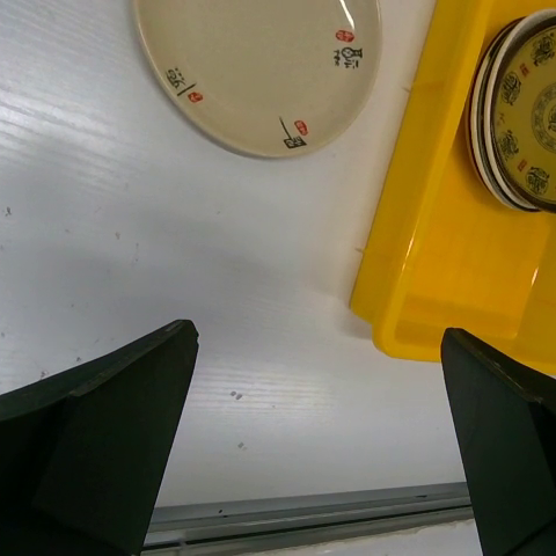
Question: How far does the yellow bin at (454, 260) sit from the gripper fingertips?
Answer: Close to 27.5 cm.

Question: How far does the plate at (271, 75) sit from the gripper fingertips?
Answer: Close to 19.3 cm.

